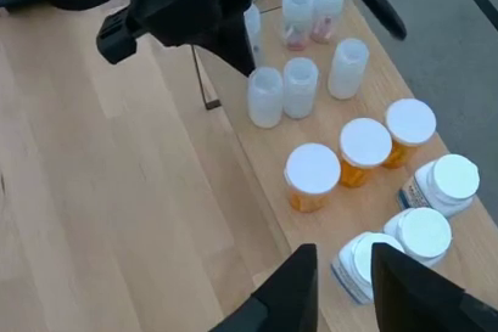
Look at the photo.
Q: Teleop here, how wide is the cap located at column 313, row 167 so I can set the jaws?
A: 4.5 centimeters
Q: Can you tell how far the cap located at column 313, row 167 is from the camera?
A: 32.8 centimeters
